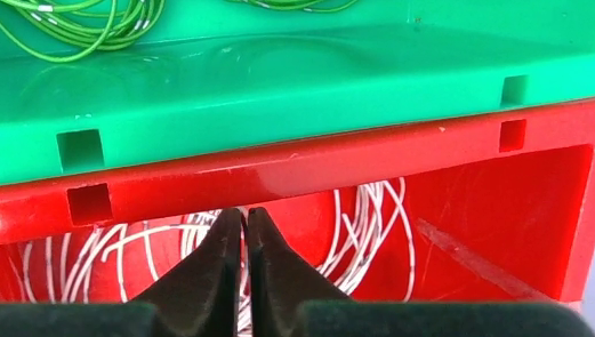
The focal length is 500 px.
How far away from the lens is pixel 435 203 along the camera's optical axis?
0.180 m

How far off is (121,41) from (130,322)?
0.407 feet

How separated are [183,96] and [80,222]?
0.093 feet

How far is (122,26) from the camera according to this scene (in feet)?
0.431

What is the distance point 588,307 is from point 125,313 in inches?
10.17

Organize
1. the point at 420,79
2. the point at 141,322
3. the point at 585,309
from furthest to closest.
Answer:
the point at 585,309 > the point at 420,79 > the point at 141,322

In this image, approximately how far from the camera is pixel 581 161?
0.128m

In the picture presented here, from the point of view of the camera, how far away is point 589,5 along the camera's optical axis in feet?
0.386

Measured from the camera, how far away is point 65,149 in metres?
0.079

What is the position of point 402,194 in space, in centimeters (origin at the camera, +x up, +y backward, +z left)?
(-1.0, -19.3, -3.9)

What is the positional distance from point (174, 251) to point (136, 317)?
146mm

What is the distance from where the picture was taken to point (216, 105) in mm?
86

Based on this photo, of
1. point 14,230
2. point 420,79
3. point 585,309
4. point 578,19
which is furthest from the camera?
point 585,309

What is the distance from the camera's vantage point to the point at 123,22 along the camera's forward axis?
131mm

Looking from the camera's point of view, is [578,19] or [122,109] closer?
[122,109]

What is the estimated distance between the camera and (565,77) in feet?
0.376

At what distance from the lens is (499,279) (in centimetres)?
15.7

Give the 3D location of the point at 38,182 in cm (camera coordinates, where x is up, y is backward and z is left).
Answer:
(-0.2, -7.9, 4.4)

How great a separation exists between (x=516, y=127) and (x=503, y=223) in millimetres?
49

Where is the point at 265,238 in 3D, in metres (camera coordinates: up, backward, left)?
(-0.016, -0.114, 0.008)

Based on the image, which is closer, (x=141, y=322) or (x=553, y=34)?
(x=141, y=322)

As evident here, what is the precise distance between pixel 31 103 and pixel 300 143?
5.1cm

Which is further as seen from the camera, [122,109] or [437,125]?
[437,125]
